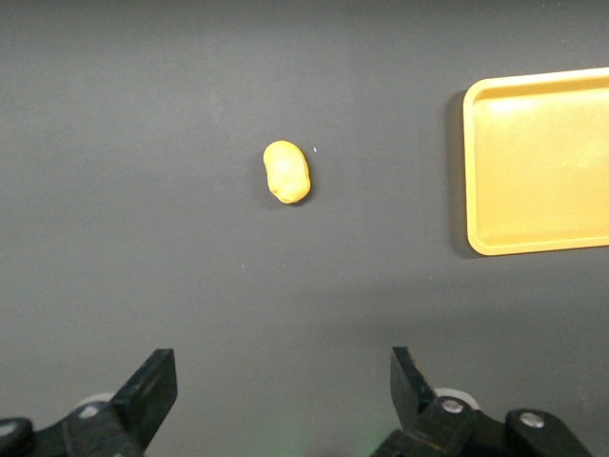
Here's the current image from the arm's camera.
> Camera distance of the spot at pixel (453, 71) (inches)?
Roughly 22.1 in.
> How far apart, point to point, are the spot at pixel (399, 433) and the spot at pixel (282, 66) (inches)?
Looks like 22.3 in.
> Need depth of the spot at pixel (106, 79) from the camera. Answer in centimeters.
It's roughly 56.8 cm from the lens.
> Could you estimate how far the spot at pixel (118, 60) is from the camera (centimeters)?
Maybe 56.4 cm.
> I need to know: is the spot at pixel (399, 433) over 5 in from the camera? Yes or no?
no
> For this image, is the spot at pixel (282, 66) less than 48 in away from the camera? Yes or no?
yes
